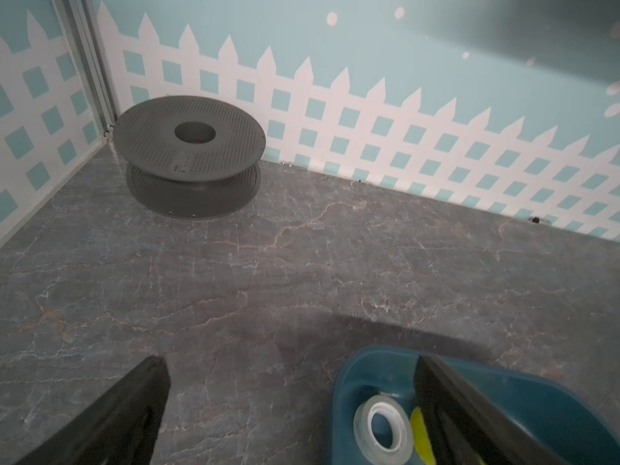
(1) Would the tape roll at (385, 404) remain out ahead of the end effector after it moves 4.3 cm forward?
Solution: Yes.
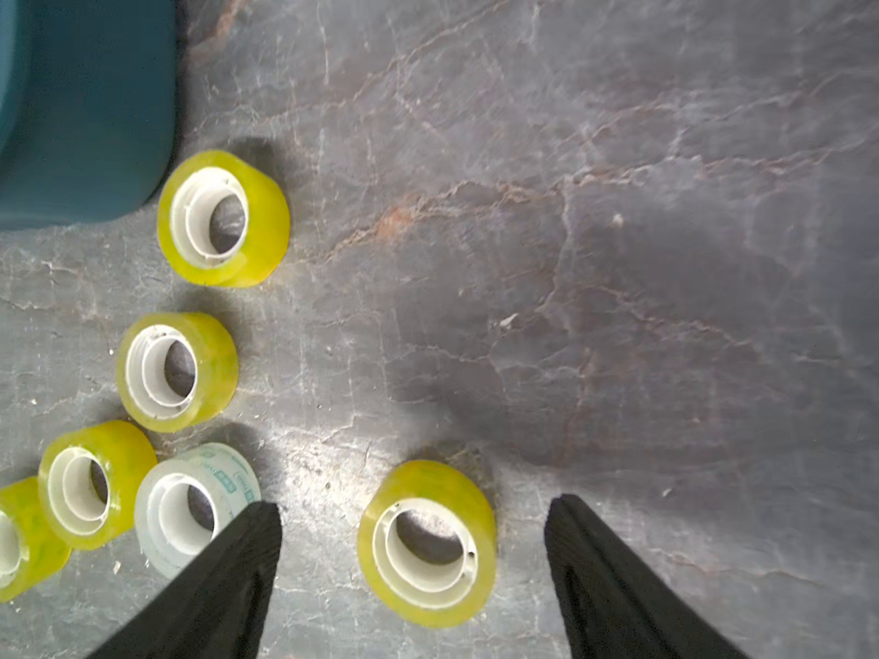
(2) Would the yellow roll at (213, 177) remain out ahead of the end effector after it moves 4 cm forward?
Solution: Yes.
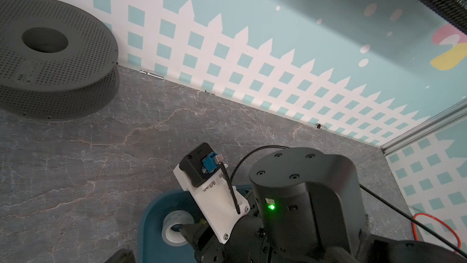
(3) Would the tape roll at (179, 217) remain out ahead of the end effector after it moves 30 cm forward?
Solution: No.
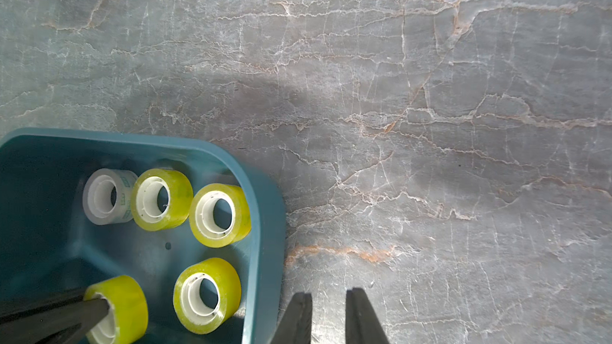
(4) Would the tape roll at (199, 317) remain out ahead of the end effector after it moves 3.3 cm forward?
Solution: Yes.
